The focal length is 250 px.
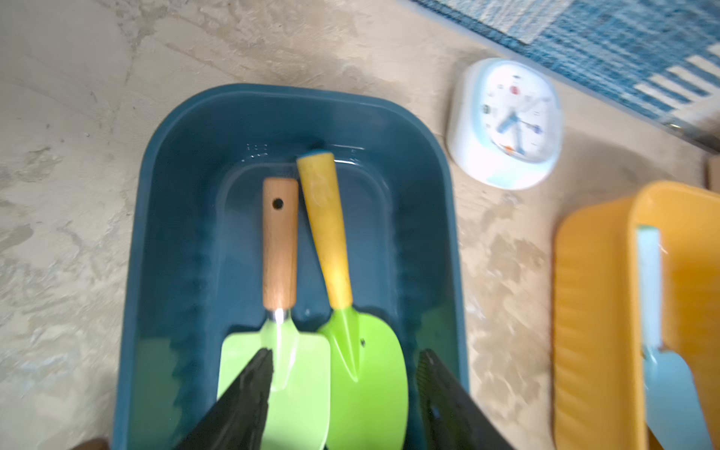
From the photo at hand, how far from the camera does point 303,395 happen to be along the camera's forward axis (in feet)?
0.524

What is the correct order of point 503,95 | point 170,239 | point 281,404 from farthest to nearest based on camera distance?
1. point 503,95
2. point 281,404
3. point 170,239

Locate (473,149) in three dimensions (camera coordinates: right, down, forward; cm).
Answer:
(9.6, -5.1, 19.6)

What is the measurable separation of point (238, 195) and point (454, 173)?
17.7cm

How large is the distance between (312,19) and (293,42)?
27mm

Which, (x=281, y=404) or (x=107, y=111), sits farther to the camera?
(x=107, y=111)

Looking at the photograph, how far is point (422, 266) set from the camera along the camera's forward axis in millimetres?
174

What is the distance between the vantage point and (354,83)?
21.6 centimetres

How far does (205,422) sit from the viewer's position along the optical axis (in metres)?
0.062

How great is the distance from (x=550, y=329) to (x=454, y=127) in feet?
0.614

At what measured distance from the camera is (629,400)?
0.161 m

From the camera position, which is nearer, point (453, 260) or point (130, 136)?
point (453, 260)

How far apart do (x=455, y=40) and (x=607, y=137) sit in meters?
0.191

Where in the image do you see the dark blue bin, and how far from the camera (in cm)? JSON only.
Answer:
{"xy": [175, 195], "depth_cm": 13.6}

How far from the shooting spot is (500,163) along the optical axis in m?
0.191

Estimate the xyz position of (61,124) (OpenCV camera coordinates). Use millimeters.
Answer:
(-197, -60, 171)

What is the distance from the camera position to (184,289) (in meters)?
0.145

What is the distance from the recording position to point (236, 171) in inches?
7.28
